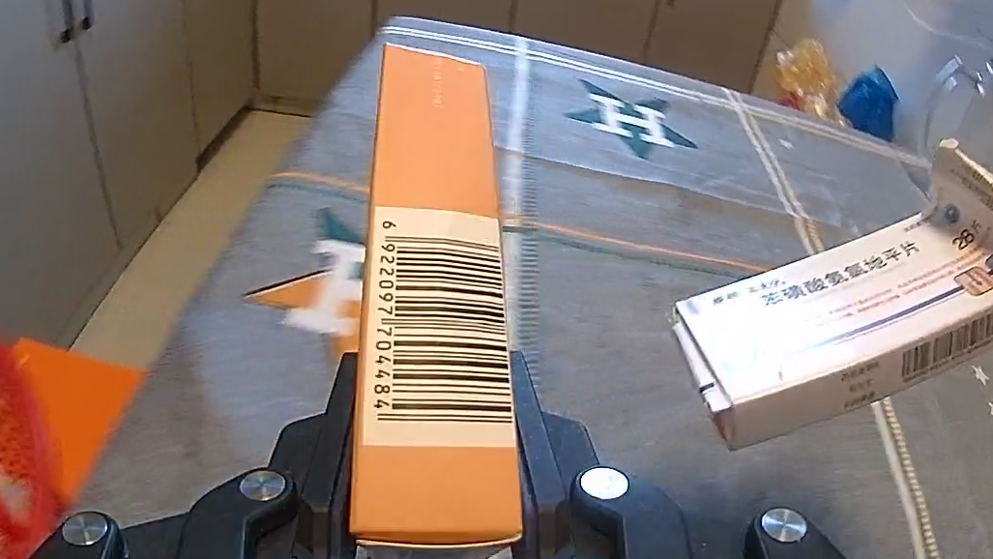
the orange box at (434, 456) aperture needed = 2.3 centimetres
